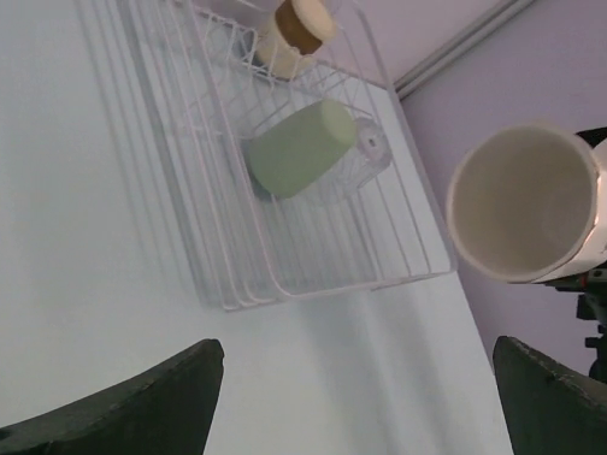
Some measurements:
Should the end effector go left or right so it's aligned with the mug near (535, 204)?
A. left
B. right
B.
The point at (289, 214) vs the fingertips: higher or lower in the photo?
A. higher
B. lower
A.
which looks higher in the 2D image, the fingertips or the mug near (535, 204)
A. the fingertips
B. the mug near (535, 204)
B.
